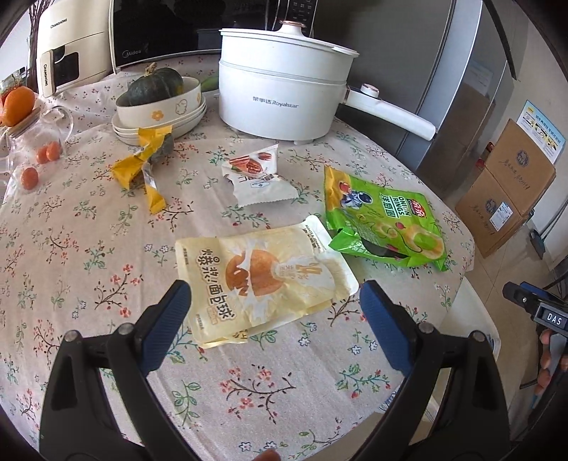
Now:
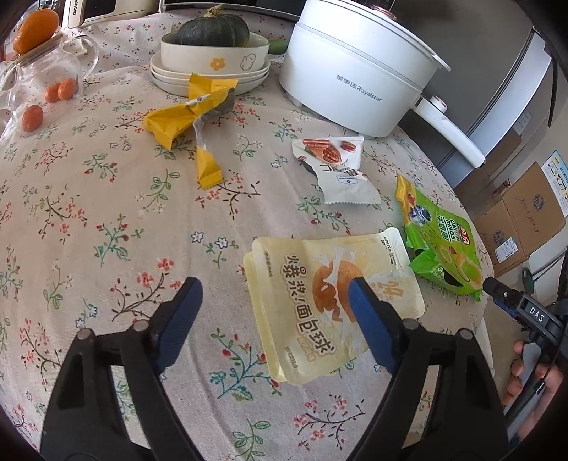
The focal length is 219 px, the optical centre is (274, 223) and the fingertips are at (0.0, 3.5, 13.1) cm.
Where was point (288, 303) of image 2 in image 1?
[201, 283]
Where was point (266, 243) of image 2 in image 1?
[185, 242]
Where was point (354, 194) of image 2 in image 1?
[267, 194]
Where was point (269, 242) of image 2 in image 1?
[187, 241]
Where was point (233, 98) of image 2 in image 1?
[171, 141]
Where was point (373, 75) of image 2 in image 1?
[282, 87]
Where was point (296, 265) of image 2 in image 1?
[210, 255]
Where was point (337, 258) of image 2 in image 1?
[250, 248]
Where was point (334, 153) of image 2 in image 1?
[255, 165]
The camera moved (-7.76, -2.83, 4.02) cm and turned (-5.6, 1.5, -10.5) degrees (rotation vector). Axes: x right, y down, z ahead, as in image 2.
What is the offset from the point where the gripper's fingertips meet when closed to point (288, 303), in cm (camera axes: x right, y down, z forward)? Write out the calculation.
In image 1: (201, 283)
Lens distortion: small
Without the rotation = (201, 283) rotated by (5.6, -1.5, 10.5) degrees = (188, 247)
Disparity in x = 188 − 288 = -100 px
Pixels from centre = 188 − 274 = -86 px
Depth = (focal length × move right − pixels from centre × move ahead) ÷ disparity = (219 × (-7.76) − (-86) × 4.02) ÷ (-100) = (-1699.44 − (-345.72)) ÷ (-100) = -1353.72 ÷ (-100) = 13.5 cm
Right of the camera ≈ 0.9 cm
Down from the camera ≈ 5.2 cm
Offset = (right, down, depth) − fingertips = (0.9, 5.2, 13.5) − (0.0, 3.5, 13.1) = (0.9, 1.7, 0.4) cm
Between the fingers? maybe
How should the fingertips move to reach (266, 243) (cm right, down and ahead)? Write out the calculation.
In image 1: (185, 242)
Lens distortion: too large to triangulate
Depth ≈ 13.9 cm
Right of the camera = (x − centre x) × depth ÷ focal length = (266 − 274) × 13.9 ÷ 219 = -0.5 cm
Down from the camera = (y − centre y) × depth ÷ focal length = (243 − 223) × 13.9 ÷ 219 = 1.3 cm
Offset = (right, down, depth) − fingertips = (-0.5, 1.3, 13.9) − (0.0, 3.5, 13.1) = (-0.5, -2.2, 0.8) cm
Between the fingers? no
